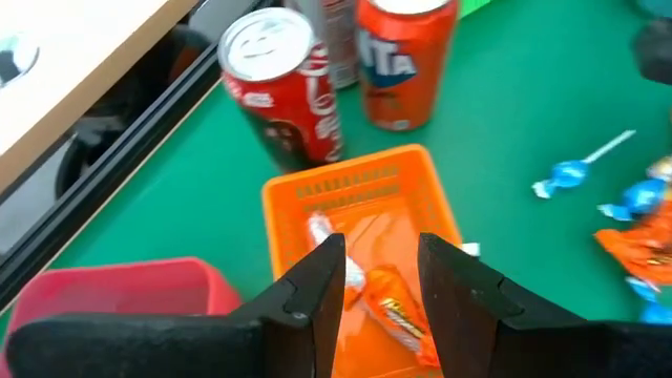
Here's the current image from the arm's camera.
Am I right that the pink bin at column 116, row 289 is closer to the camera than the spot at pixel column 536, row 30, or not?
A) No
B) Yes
B
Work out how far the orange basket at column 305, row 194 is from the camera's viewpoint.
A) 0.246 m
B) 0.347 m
A
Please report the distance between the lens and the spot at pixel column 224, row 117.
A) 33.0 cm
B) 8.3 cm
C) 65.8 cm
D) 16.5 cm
A
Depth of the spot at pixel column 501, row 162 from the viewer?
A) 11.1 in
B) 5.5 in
A
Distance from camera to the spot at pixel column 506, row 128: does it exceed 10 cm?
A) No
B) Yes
B
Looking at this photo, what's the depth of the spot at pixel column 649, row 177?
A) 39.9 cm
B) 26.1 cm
B
